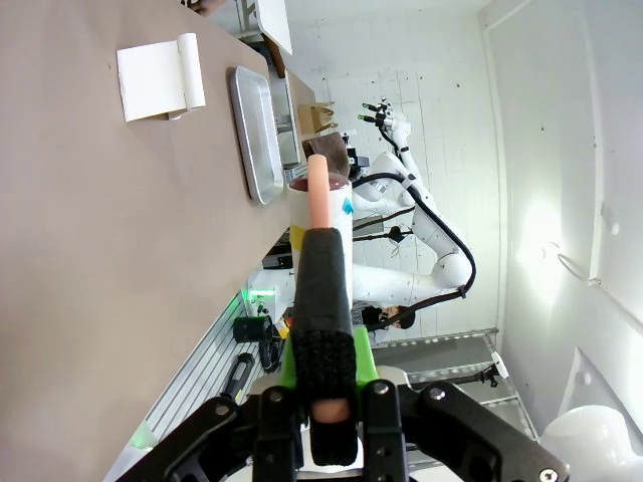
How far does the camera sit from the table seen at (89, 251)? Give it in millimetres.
Looks like 333 millimetres.
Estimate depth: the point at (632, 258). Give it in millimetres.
It's about 1612 millimetres away.
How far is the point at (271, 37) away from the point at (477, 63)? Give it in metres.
Around 3.230 metres, point to point.
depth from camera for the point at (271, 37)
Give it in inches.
I'd say 50.5 inches.
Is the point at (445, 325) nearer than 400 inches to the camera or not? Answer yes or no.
yes
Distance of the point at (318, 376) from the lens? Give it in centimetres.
About 10.7 centimetres.
